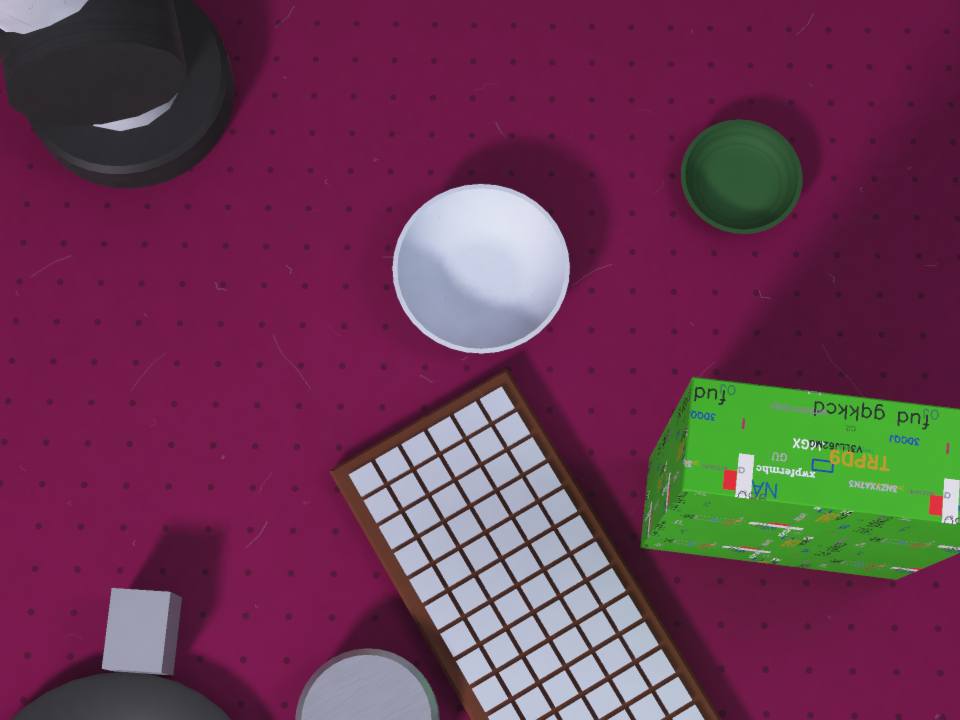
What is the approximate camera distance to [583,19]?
1.063m

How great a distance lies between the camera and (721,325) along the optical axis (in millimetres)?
1010

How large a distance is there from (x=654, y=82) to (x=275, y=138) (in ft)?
0.848

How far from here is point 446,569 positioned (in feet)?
3.137

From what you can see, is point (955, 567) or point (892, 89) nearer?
point (955, 567)

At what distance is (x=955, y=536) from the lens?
2.585ft

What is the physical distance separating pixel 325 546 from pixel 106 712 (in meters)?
0.165

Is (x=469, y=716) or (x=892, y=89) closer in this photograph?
(x=469, y=716)

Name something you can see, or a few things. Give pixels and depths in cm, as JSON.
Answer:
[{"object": "bowl", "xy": [481, 268], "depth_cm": 101.6}, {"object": "box", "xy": [805, 480], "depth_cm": 75.8}]

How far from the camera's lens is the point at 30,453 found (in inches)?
39.11

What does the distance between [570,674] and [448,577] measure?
9.4 centimetres

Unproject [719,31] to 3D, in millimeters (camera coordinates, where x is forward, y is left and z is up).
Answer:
(1060, -163, 224)

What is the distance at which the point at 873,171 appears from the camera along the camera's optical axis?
1.035 metres

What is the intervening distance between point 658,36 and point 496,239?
18.4cm

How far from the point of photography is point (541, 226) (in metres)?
1.003

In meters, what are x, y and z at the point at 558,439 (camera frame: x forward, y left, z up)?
(0.993, -0.050, -0.051)

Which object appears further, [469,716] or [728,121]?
[728,121]

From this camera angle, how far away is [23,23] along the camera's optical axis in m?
0.853
